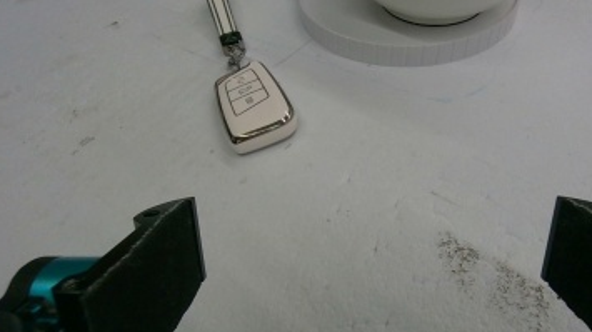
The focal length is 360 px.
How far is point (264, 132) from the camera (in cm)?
19.7
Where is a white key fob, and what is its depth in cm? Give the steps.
Pixel: (254, 102)
Opposite edges: (225, 121), (282, 93)
Size in pixels = sqrt((282 - 225)^2 + (121 - 93)^2) = 64 px
Actual size ≈ 3.6 cm
Distance = focal length * actual size / size in pixels = 360 * 3.6 / 64 = 20.2 cm
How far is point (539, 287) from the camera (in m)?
0.15
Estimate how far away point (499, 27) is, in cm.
24.5
